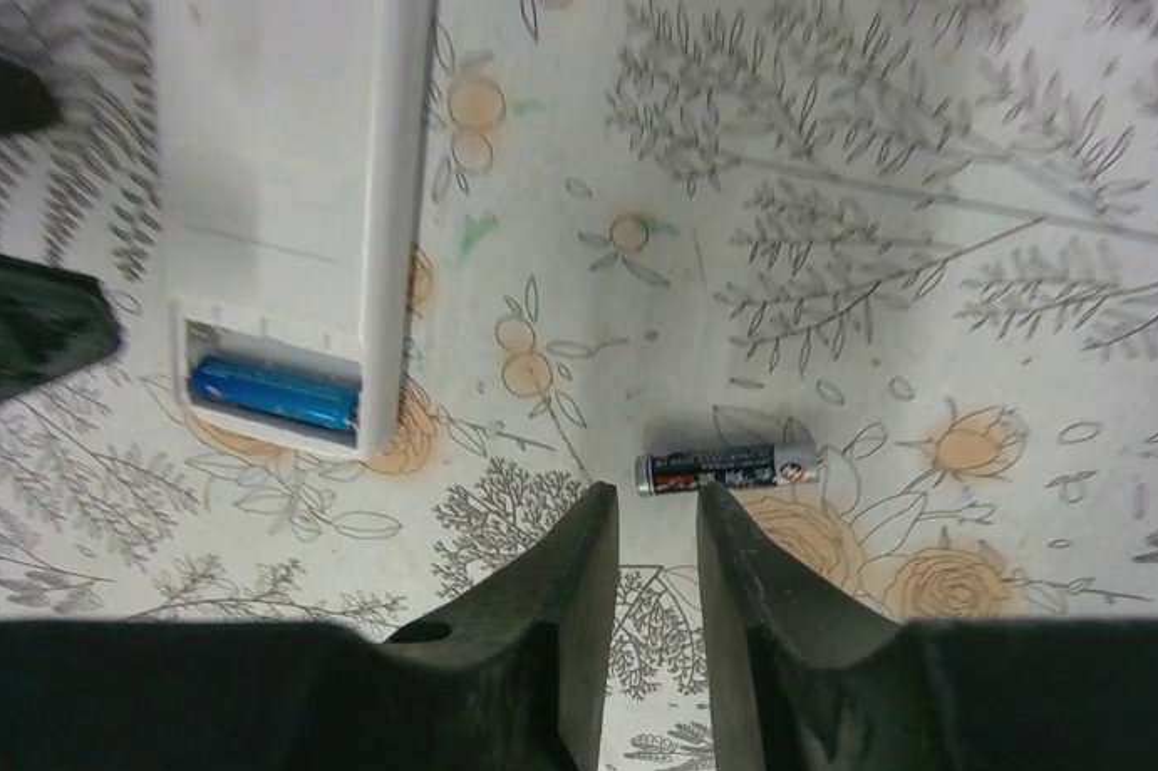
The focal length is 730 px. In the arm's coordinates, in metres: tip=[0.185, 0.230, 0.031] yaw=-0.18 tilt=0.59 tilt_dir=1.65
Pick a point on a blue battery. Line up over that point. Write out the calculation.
Blue battery: pixel (275, 393)
Going straight down, the gripper lands at: (675, 455)
Offset right in the image ≈ -0.095 m
Offset up in the image ≈ 0.015 m
Image right, in the arm's axes = (cos(yaw), sin(yaw)) = (cos(-0.18), sin(-0.18)) = (0.984, -0.179)
Image up, in the arm's axes = (-sin(yaw), cos(yaw)) = (0.179, 0.984)
Move = offset right × image right + offset up × image up = -0.095 × (0.984, -0.179) + 0.015 × (0.179, 0.984) = (-0.091, 0.032) m
Goal = tip + move = (0.185, 0.230) + (-0.091, 0.032) = (0.094, 0.262) m
Length of the move = √((-0.091)² + 0.032²) = 0.096 m
Lined up to begin with (within 0.02 m)? 0.096 ≥ 0.02, so no
